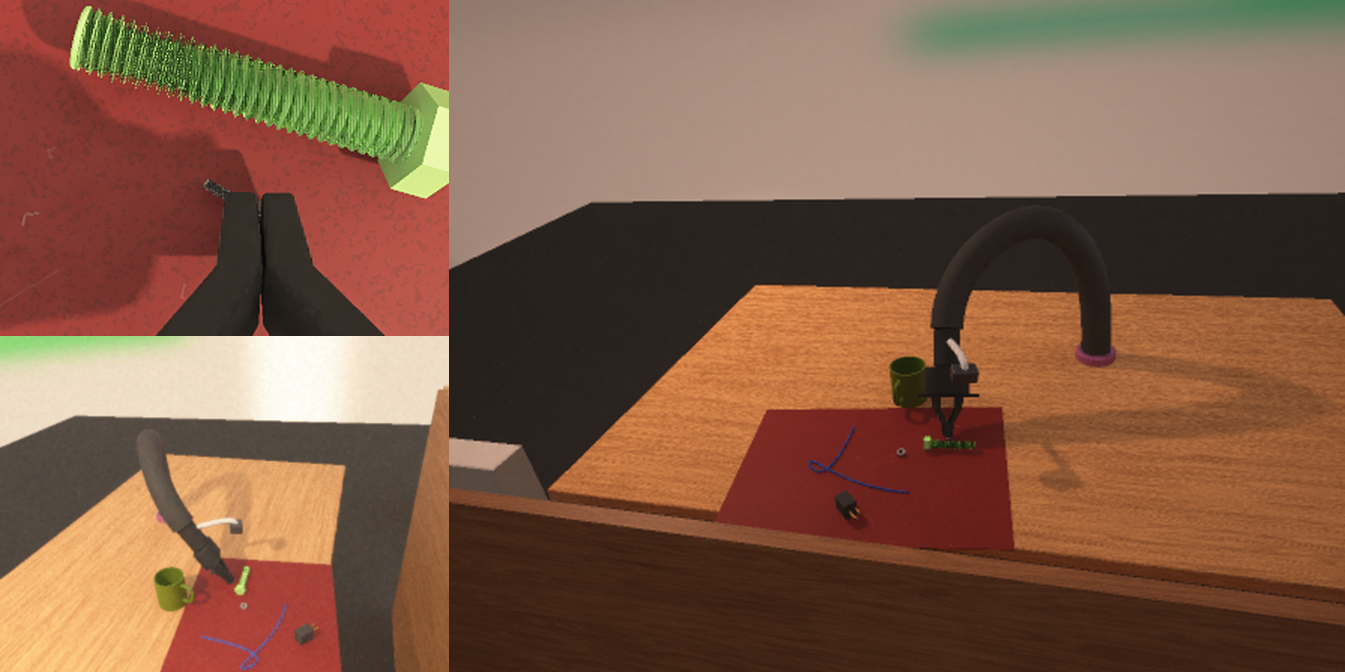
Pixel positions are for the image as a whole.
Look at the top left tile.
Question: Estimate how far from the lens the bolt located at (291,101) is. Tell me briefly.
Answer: The bolt located at (291,101) sits about 13.5 centimetres away.

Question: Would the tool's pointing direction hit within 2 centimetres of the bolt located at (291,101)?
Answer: No

